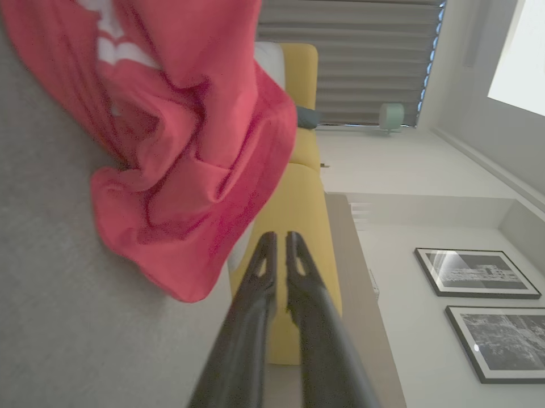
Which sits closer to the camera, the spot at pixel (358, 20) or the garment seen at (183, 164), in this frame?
the garment seen at (183, 164)
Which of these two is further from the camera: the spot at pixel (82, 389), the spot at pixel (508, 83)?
the spot at pixel (508, 83)
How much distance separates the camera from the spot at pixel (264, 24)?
320 centimetres
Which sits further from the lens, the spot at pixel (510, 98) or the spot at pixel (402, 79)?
the spot at pixel (402, 79)
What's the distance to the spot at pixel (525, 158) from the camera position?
222 centimetres
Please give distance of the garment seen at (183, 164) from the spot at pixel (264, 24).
364 centimetres
